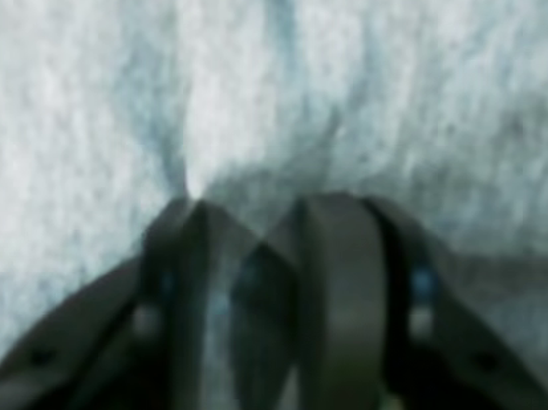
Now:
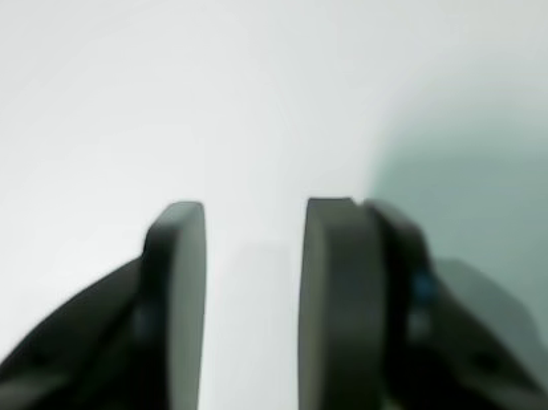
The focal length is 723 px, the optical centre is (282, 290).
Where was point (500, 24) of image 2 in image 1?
[344, 61]
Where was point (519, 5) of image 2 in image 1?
[366, 34]
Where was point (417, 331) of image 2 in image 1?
on the gripper
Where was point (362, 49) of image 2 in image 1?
[159, 112]
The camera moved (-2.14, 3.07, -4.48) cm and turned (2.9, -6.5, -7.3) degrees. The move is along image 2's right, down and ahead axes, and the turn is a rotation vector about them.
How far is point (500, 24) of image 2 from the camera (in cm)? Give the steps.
In image 1: (344, 61)
Lens distortion: small
Corrected for the turn = (344, 61) rotated by (-2.9, 6.5, 7.3) degrees = (453, 112)
Shift in y = 112 − 24 = 88 px
Pixels from centre = 112 − 290 = -178 px
Depth = (focal length × move down − pixels from centre × move ahead) ÷ shift = (723 × 3.07 − (-178) × (-4.48)) ÷ 88 = (2219.61 − 797.44) ÷ 88 = 1422.17 ÷ 88 = 16.2 cm
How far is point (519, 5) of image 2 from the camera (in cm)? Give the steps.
In image 1: (366, 34)
Lens distortion: small
Corrected for the turn = (366, 34) rotated by (-2.9, 6.5, 7.3) degrees = (478, 87)
Shift in y = 87 − 5 = 82 px
Pixels from centre = 87 − 290 = -203 px
Depth = (focal length × move down − pixels from centre × move ahead) ÷ shift = (723 × 3.07 − (-203) × (-4.48)) ÷ 82 = (2219.61 − 909.44) ÷ 82 = 1310.17 ÷ 82 = 16.0 cm
